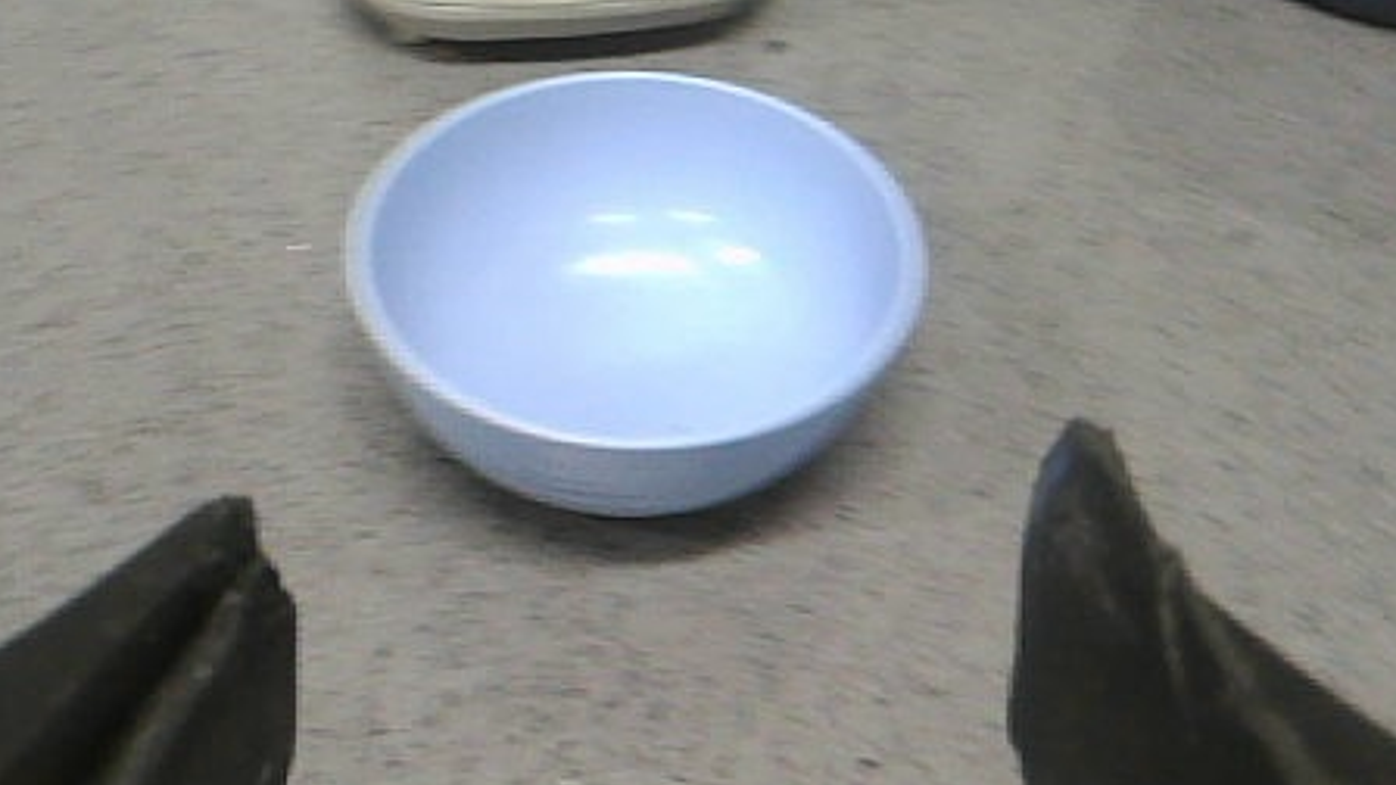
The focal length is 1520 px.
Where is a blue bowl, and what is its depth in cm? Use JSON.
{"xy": [634, 285], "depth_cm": 41.1}
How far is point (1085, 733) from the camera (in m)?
0.10
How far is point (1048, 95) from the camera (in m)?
0.51
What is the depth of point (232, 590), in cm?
10.1
